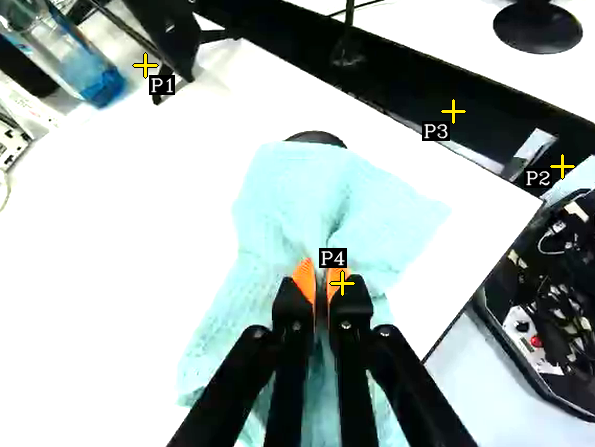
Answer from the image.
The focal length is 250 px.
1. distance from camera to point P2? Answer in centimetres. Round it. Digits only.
40
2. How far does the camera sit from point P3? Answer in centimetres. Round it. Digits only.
26
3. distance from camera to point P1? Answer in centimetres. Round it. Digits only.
40
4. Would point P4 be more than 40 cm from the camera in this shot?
no
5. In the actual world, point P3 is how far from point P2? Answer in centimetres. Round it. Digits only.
34
